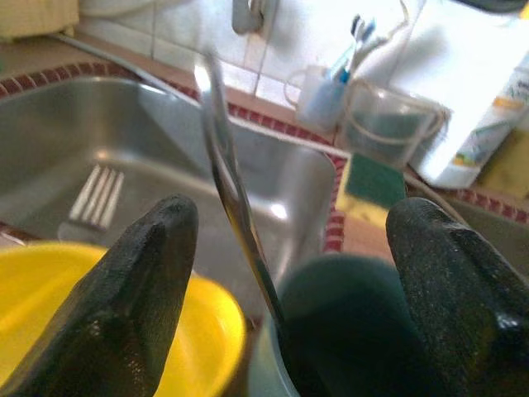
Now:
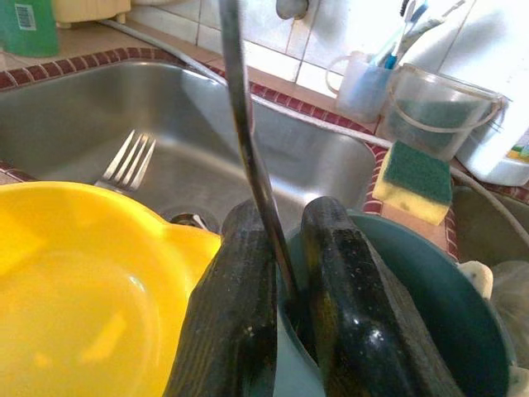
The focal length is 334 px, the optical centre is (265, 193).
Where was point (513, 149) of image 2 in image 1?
[457, 155]
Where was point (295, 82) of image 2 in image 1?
[254, 95]
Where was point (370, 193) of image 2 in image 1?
[333, 206]
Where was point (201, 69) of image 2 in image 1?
[159, 84]
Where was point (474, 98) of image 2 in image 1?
[421, 111]
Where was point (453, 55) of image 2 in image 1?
[400, 68]
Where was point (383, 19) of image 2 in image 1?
[336, 35]
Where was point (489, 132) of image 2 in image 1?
[436, 141]
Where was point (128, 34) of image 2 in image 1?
[77, 47]
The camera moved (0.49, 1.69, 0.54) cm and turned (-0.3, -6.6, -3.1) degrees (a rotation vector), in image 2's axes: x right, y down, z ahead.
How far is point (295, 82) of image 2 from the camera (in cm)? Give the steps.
Same point in image 1: (254, 95)
Lens distortion: small
Without the rotation = (254, 95) rotated by (0.3, 6.6, 3.1) degrees = (298, 93)
Shift in y = 93 - 82 = 11 px
Pixels from centre = 93 - 193 = -100 px
Depth = (focal length * move down - pixels from centre * move ahead) / shift = (334 * 1.69 - (-100) * 0.54) / 11 = (564.46 - (-54)) / 11 = 618.46 / 11 = 56.2 cm
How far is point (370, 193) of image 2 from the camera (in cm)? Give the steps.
Same point in image 1: (333, 206)
Lens distortion: small
Without the rotation = (333, 206) rotated by (0.3, 6.6, 3.1) degrees = (373, 209)
Shift in y = 209 - 193 = 16 px
Pixels from centre = 209 - 193 = 16 px
Depth = (focal length * move down - pixels from centre * move ahead) / shift = (334 * 1.69 - 16 * 0.54) / 16 = (564.46 - 8.64) / 16 = 555.82 / 16 = 34.7 cm
